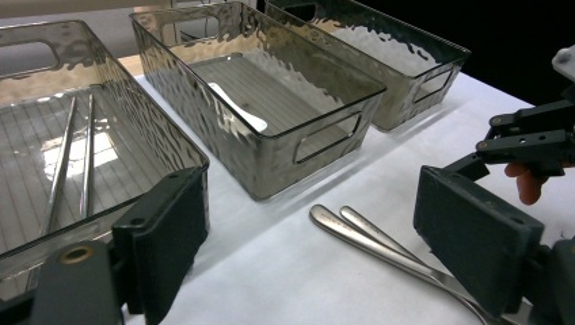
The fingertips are 13 cm off the table.
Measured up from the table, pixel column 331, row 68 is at 6 cm.
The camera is 21 cm above the table.
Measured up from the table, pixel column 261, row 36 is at 5 cm.
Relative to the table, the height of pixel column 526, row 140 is 11 cm.
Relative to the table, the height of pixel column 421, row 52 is 5 cm.
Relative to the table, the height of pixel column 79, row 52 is 5 cm.
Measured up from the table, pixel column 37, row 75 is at 3 cm.
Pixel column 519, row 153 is 10 cm above the table.
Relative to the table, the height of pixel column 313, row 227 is 0 cm.
